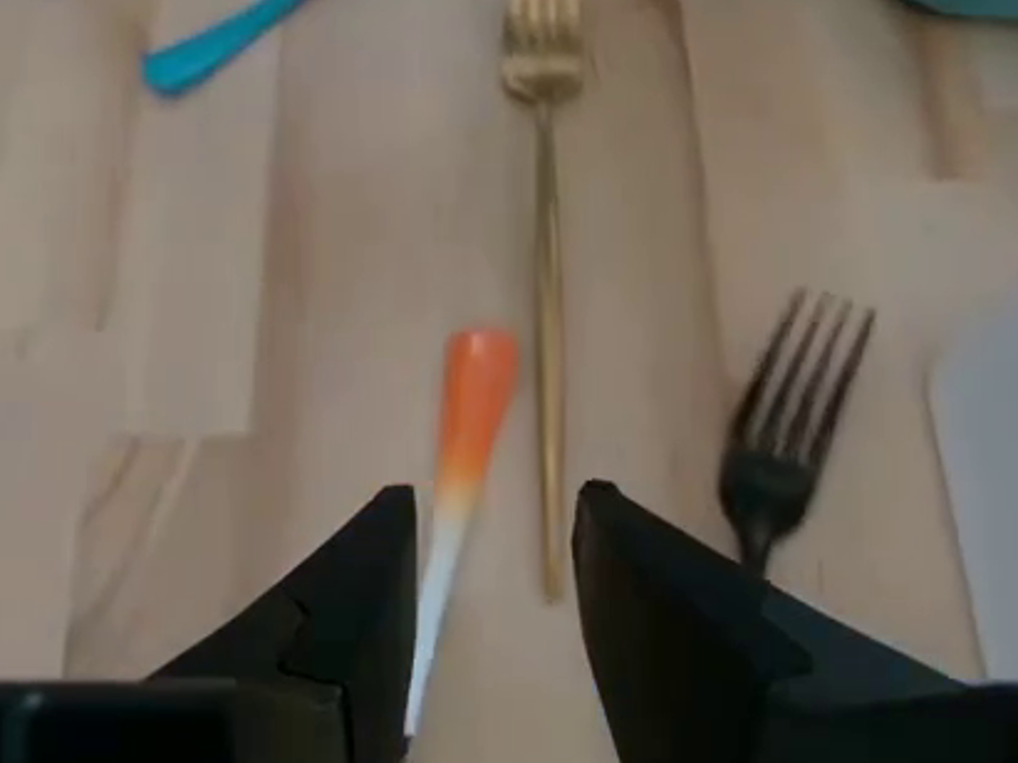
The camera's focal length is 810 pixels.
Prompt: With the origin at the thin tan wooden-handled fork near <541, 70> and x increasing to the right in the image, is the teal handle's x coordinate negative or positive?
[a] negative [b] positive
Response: a

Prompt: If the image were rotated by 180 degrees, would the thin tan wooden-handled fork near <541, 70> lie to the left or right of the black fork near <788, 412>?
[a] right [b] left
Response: a

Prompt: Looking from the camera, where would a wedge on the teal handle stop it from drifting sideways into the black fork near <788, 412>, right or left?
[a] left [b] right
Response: b

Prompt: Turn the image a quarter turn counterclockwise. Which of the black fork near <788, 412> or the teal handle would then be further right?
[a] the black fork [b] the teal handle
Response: a

